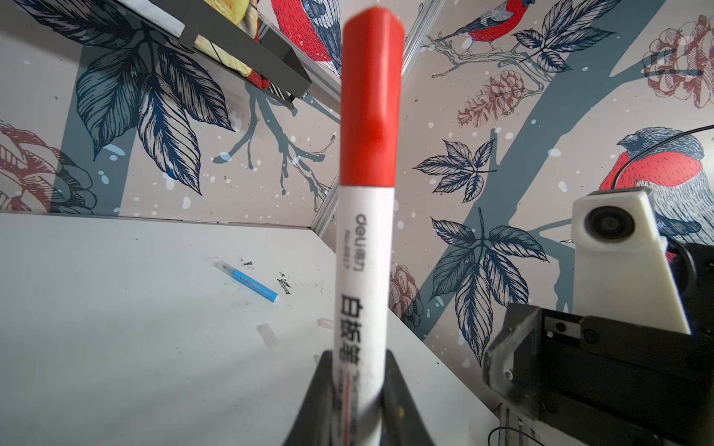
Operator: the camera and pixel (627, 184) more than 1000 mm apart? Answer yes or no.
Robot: no
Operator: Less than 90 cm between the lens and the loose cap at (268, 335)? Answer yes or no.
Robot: yes
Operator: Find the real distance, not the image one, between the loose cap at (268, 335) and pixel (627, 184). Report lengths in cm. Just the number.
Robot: 75.0
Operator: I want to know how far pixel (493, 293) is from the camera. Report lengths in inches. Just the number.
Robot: 25.1
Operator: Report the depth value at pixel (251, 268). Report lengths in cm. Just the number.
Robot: 54.5
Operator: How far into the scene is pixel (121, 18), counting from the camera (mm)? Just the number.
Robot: 379
